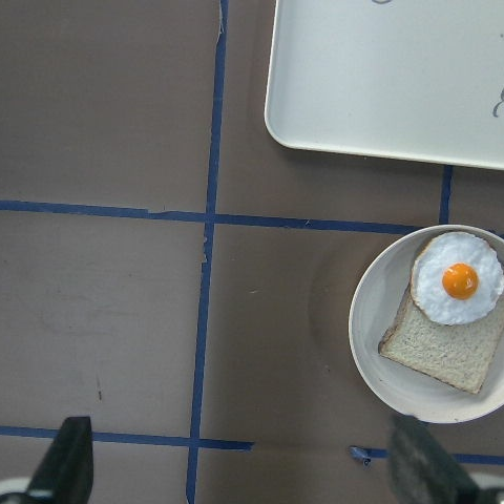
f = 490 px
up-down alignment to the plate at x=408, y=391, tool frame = Down: 121 mm
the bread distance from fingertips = 414 mm
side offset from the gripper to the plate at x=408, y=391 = Right: 206 mm
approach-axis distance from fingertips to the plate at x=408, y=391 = 331 mm
